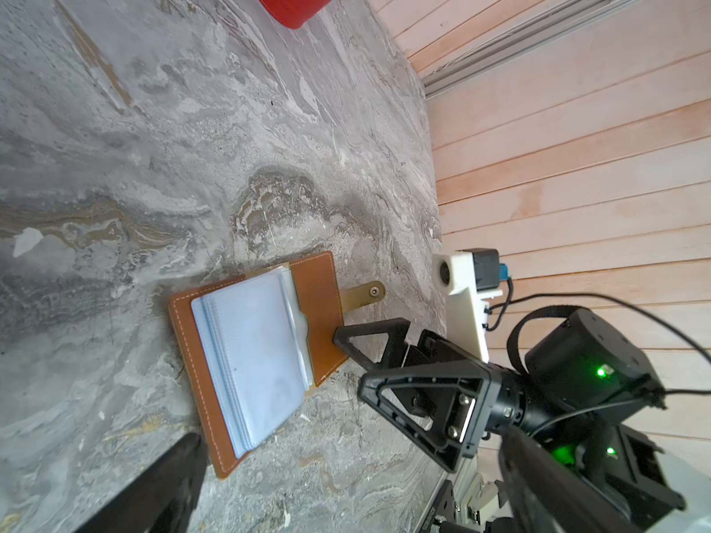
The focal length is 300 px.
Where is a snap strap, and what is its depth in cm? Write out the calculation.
Position in the image: (364, 293)
Opposite edges: (340, 303), (384, 286)
Span in the image = sqrt((384 - 340)^2 + (303 - 286)^2) = 47 px
Actual span ≈ 5.1 cm
Depth = focal length * actual span / span in the image = 300 * 5.1 / 47 = 32.6 cm
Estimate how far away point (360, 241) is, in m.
0.357
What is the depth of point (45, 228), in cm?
13.2
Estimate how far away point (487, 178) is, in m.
0.665
